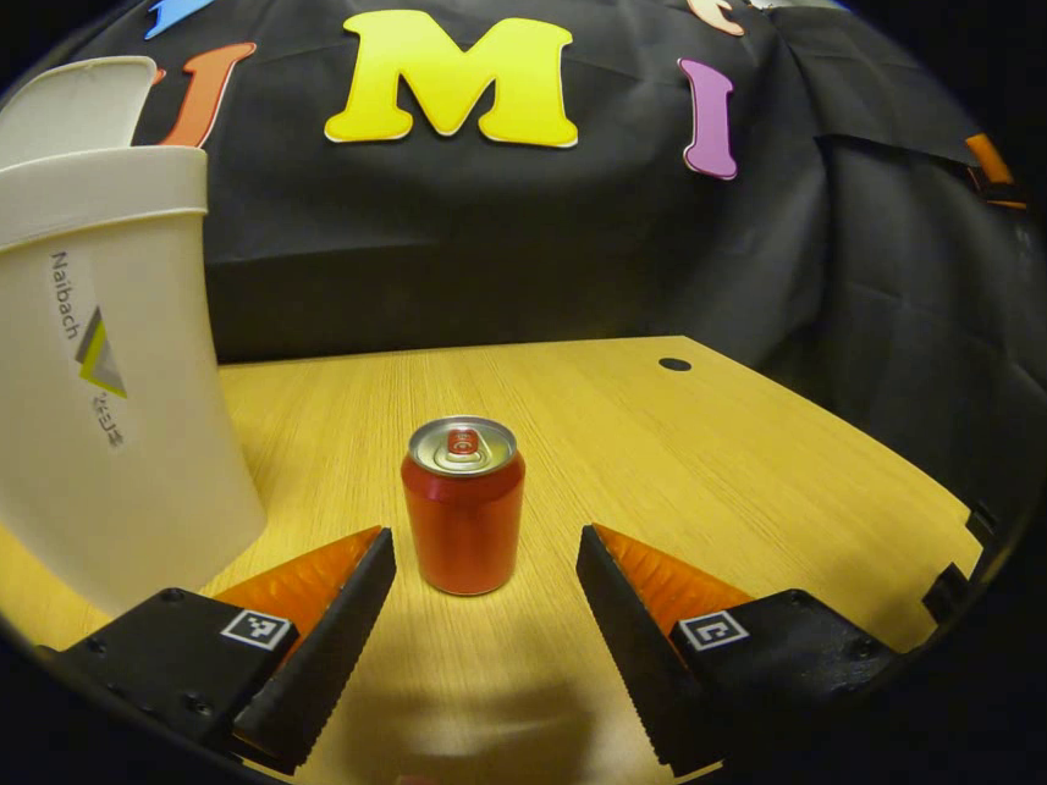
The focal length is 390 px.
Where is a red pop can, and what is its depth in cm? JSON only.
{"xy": [463, 465], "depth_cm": 16.7}
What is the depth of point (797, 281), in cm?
60.9
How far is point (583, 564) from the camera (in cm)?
13.2
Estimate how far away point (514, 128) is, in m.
0.42
